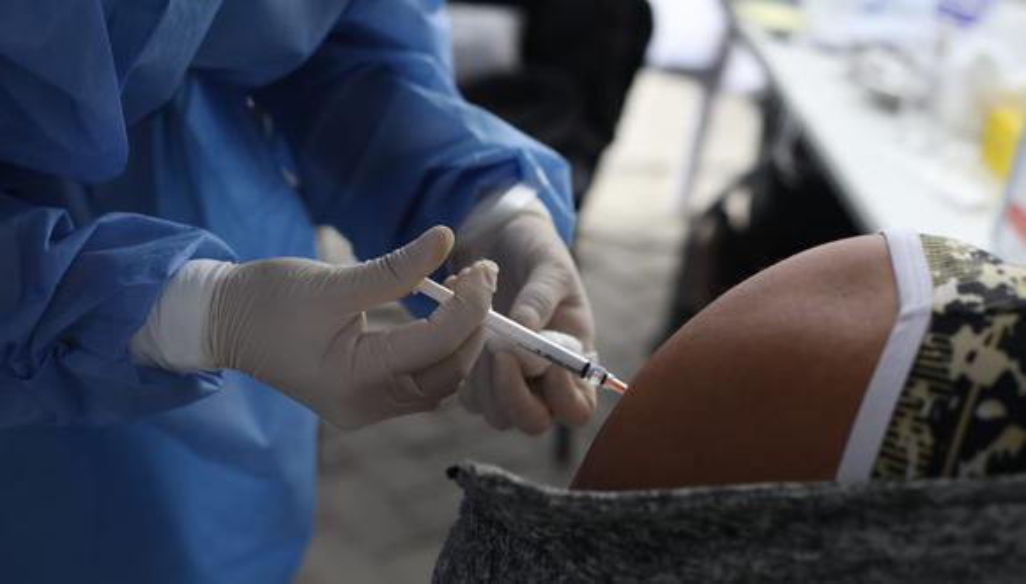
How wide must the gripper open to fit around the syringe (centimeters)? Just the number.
0.9
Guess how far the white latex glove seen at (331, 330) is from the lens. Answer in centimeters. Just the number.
76.3
